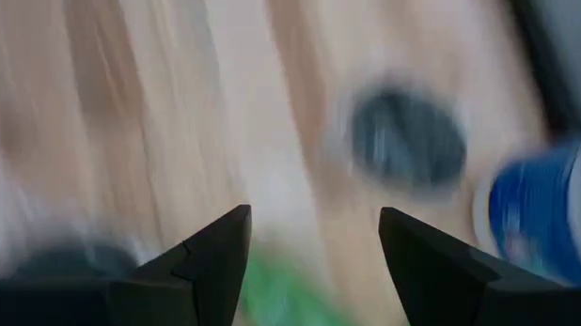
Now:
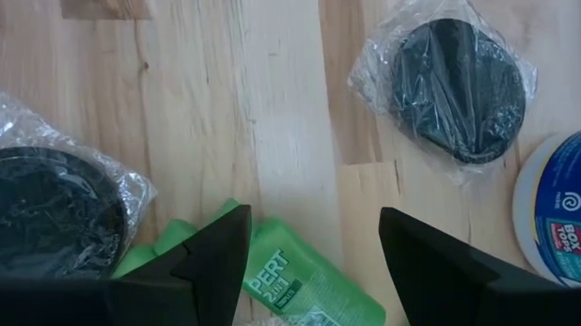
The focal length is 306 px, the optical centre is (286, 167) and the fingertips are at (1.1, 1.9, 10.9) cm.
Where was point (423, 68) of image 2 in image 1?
[377, 125]
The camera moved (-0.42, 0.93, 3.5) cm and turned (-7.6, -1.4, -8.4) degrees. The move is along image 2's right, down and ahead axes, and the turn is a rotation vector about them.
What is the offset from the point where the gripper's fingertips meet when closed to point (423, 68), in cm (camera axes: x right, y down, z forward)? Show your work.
Same point in image 1: (377, 125)
Lens distortion: small
Corrected for the turn = (377, 125) rotated by (7.6, 1.4, 8.4) degrees = (396, 97)
Parallax in y = 97 - 68 = 29 px
Pixels from centre = 97 - 167 = -70 px
Depth = (focal length * move down - pixels from centre * move ahead) / parallax = (306 * 0.93 - (-70) * 3.5) / 29 = (284.58 - (-245)) / 29 = 529.58 / 29 = 18.3 cm
Right of the camera = (x - centre x) * depth / focal length = (423 - 286) * 18.3 / 306 = 8.2 cm
Down from the camera = (y - centre y) * depth / focal length = (68 - 167) * 18.3 / 306 = -5.9 cm
Offset = (right, down, depth) - fingertips = (8.2, -5.9, 18.3) - (1.1, 1.9, 10.9) = (7.1, -7.8, 7.4) cm
Would the fingertips close on that exact spot? no
